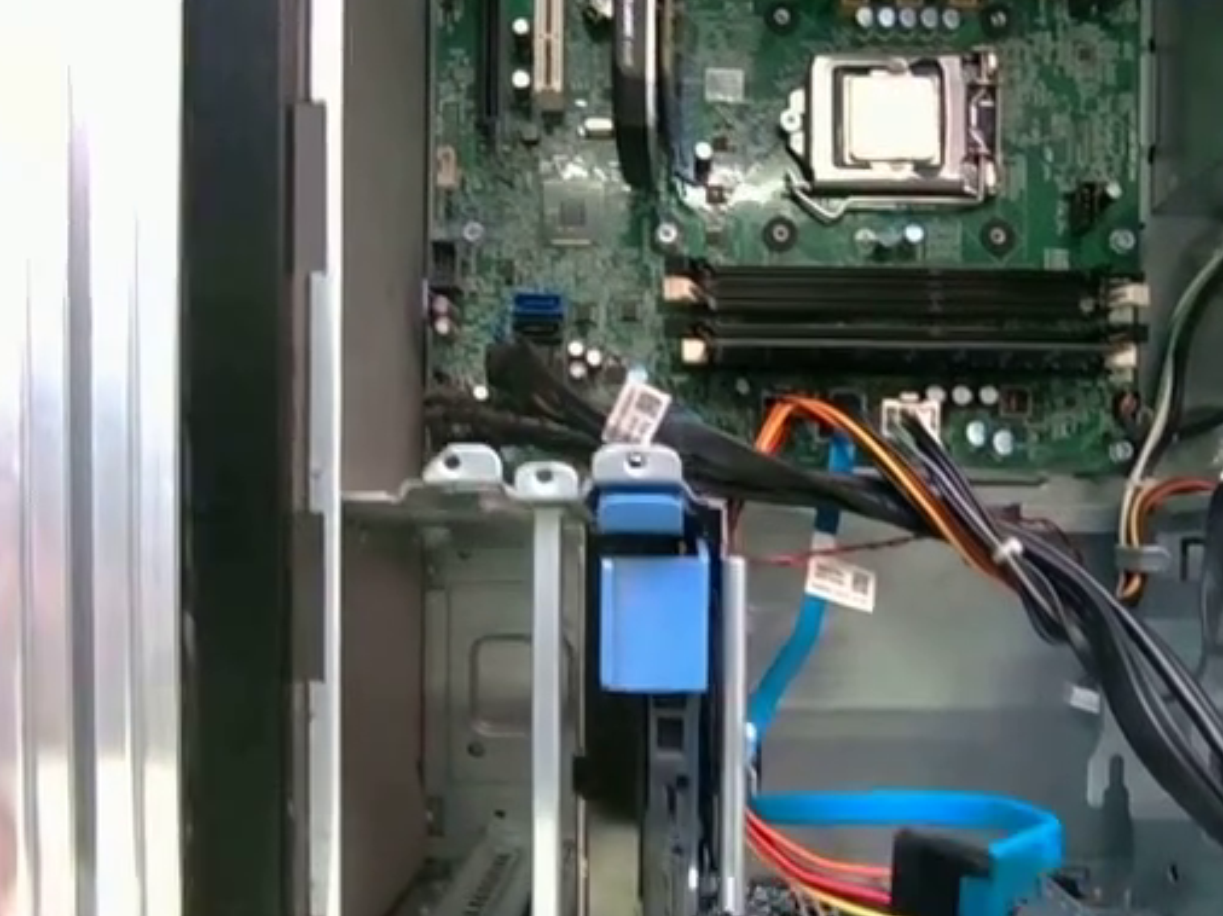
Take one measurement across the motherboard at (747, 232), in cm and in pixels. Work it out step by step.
Actual span ≈ 24.0 cm
Edges: (436, 232), (1139, 232)
Apparent span = 1139 − 436 = 703 px
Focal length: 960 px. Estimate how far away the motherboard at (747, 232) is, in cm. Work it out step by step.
Distance = focal length × actual span / apparent span = 960 × 24.0 / 703 = 32.8 cm
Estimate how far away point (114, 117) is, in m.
0.342
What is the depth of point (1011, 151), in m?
0.326
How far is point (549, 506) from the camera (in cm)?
18.9
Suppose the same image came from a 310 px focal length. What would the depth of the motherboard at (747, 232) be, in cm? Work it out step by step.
Distance = focal length × actual span / apparent span = 310 × 24.0 / 703 = 10.6 cm
